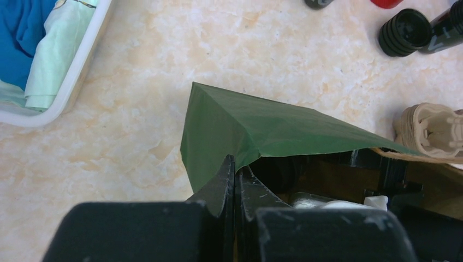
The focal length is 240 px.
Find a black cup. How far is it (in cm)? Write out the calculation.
Position in the image: (404, 36)
Opposite edges: (393, 17), (415, 50)
Size in pixels = √((415 − 393)² + (50 − 17)²) = 40 px
Actual size ≈ 8.4 cm
Depth = focal length × actual size / size in pixels = 240 × 8.4 / 40 = 50.4 cm
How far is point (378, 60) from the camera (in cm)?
53.0
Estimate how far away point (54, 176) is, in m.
0.369
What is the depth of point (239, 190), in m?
0.092
